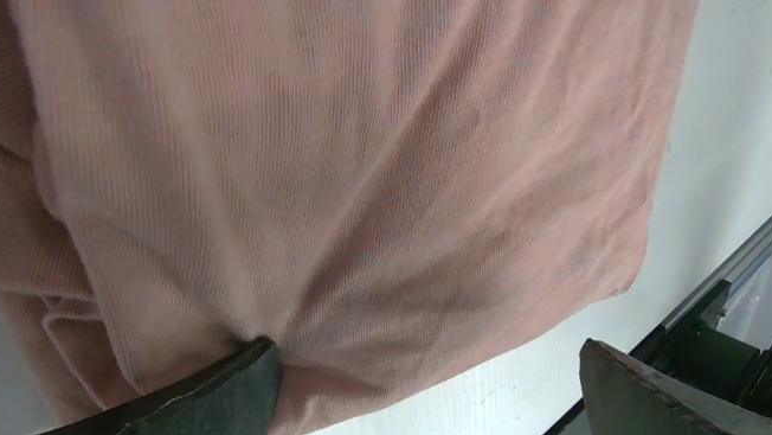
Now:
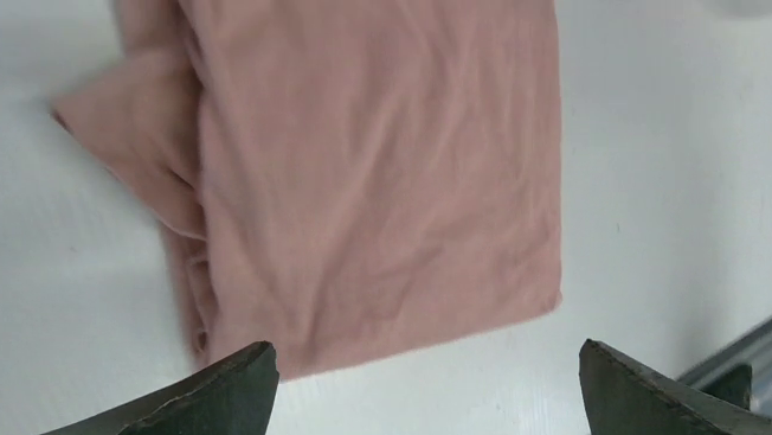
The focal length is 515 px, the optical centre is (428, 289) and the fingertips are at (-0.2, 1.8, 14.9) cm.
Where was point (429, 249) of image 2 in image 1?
[489, 236]
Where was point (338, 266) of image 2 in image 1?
[331, 281]
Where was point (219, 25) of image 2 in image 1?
out of view
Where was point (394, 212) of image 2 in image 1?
[448, 187]
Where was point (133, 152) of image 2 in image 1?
out of view
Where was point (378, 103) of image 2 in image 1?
out of view
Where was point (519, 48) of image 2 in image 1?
out of view
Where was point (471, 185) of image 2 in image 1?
[571, 133]
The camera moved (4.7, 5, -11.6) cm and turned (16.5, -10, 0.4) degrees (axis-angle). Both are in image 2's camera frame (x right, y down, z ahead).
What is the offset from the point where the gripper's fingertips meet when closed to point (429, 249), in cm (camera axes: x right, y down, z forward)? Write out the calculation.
Same point in image 1: (489, 236)
Lens distortion: small
With the camera's turn undone = (489, 236) rotated by (-16.5, 10, -0.4) degrees = (585, 386)
Shift in x = 585 − 429 = 156 px
Pixels from centre = 585 − 428 = 157 px
Depth = (focal length × move right − pixels from centre × move ahead) ÷ shift = (515 × 4.7 − 157 × (-11.6)) ÷ 156 = (2420.5 − (-1821.2)) ÷ 156 = 4241.7 ÷ 156 = 27.2 cm
Right of the camera = (x − centre x) × depth ÷ focal length = (429 − 428) × 27.2 ÷ 515 = 0.1 cm
Down from the camera = (y − centre y) × depth ÷ focal length = (249 − 289) × 27.2 ÷ 515 = -2.1 cm
From the fingertips = (right, down, depth) − fingertips = (0.1, -2.1, 27.2) − (-0.2, 1.8, 14.9) = (0.3, -3.9, 12.3) cm
Would closing now pinch that exact spot? no
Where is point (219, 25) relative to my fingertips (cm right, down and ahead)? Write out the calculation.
Same point in image 1: out of view, so can't triangulate
Depth by eye ≈ 19.9 cm
Right of the camera = (x − centre x) × depth ÷ focal length = (219 − 428) × 19.9 ÷ 515 = -8.1 cm
Down from the camera = (y − centre y) × depth ÷ focal length = (25 − 289) × 19.9 ÷ 515 = -10.2 cm
From the fingertips = (right, down, depth) − fingertips = (-8.1, -10.2, 19.9) − (-0.2, 1.8, 14.9) = (-7.9, -12.0, 5.0) cm
Would closing now pinch that exact spot? no
